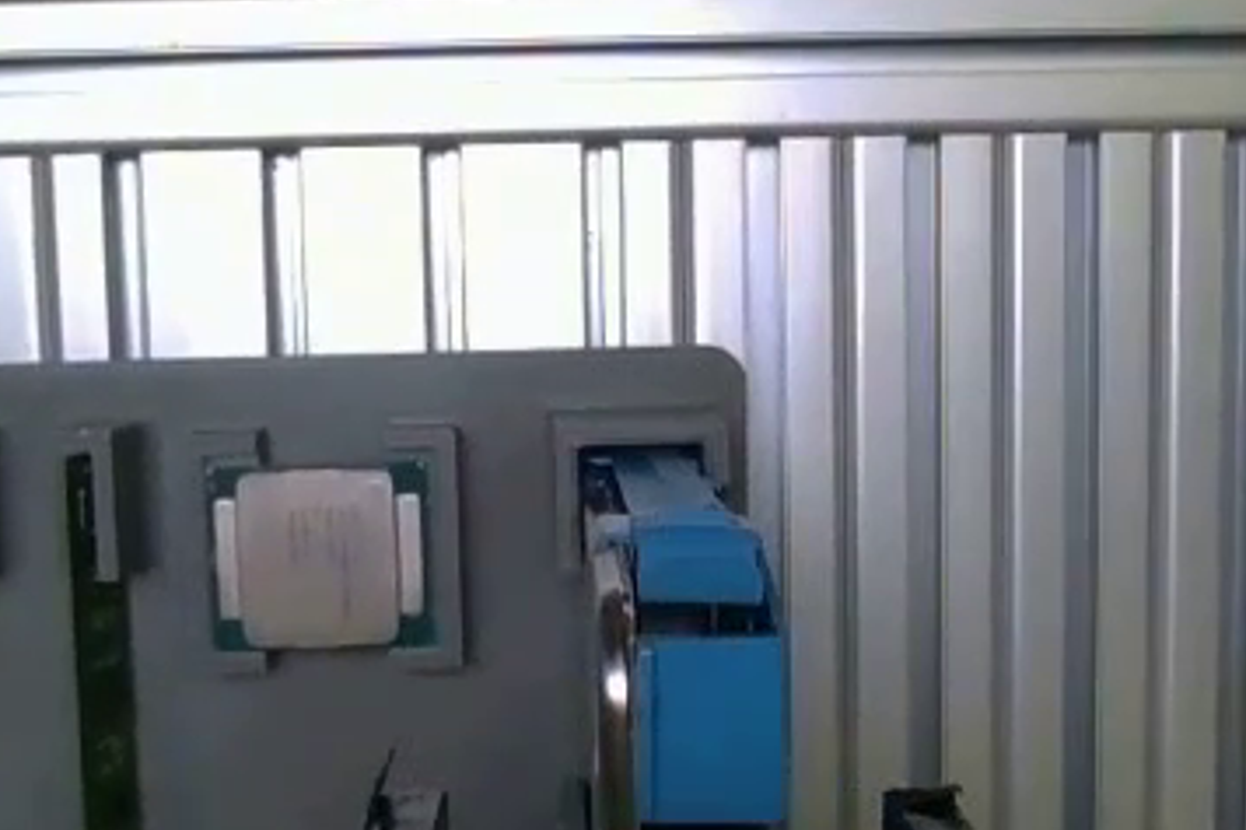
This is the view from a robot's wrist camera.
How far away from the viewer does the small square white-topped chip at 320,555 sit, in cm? Roughly 32.1 cm.
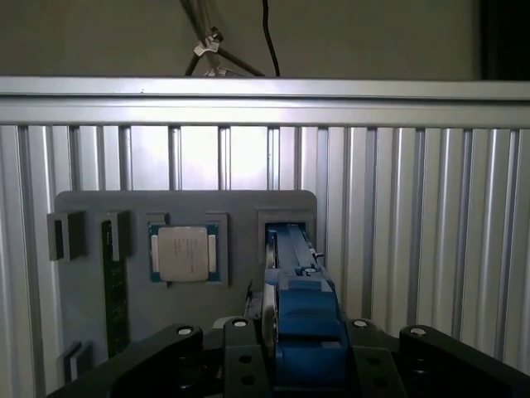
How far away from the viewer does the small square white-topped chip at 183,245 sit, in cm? Roughly 24.2 cm.
